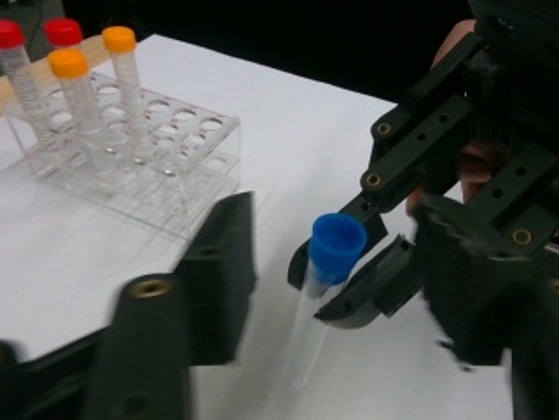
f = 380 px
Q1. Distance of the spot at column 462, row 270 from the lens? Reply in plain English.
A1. Maybe 7.5 centimeters.

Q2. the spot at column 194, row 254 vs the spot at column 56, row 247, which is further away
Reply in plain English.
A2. Farther: the spot at column 56, row 247

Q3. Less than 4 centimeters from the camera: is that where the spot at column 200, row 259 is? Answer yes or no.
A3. No

